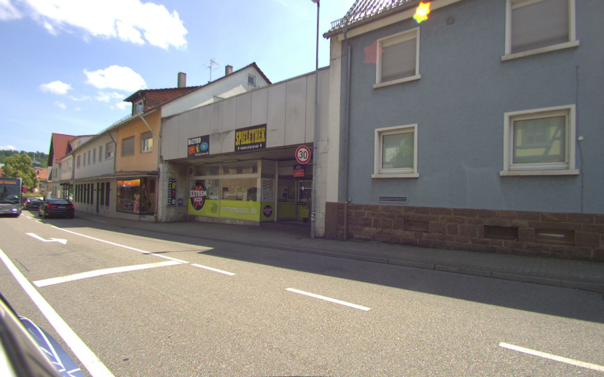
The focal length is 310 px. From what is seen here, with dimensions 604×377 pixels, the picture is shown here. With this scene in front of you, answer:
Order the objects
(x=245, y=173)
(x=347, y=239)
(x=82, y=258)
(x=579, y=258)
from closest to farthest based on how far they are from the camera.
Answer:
(x=579, y=258)
(x=82, y=258)
(x=347, y=239)
(x=245, y=173)

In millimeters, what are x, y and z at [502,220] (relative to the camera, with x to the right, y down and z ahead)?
(4827, 743, 7366)

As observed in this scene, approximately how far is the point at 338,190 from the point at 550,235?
5524mm

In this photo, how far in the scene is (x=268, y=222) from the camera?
1528 cm

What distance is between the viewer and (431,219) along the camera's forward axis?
8.39m

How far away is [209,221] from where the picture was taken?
1767 centimetres

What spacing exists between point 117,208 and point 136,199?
12.6ft

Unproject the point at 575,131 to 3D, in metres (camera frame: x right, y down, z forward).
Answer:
(5.93, -1.16, 6.69)

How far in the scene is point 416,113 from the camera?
28.9 ft

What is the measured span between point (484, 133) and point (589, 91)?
79.0 inches

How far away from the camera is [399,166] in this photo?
365 inches

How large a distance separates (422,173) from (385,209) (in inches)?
56.1

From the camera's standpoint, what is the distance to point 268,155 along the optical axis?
14157mm

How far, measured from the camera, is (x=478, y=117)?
7.83 metres

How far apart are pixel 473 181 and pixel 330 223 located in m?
4.38

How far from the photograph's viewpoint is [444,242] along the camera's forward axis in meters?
8.20

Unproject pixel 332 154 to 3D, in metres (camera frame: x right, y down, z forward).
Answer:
(1.18, -1.08, 10.54)

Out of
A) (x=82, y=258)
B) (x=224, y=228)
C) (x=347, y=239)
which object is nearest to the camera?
(x=82, y=258)

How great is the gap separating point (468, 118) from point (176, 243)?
998 centimetres

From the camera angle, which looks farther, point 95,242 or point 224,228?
point 224,228

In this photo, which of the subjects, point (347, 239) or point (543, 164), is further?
point (347, 239)

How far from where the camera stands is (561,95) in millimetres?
6819

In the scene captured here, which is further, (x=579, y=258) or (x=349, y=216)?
(x=349, y=216)
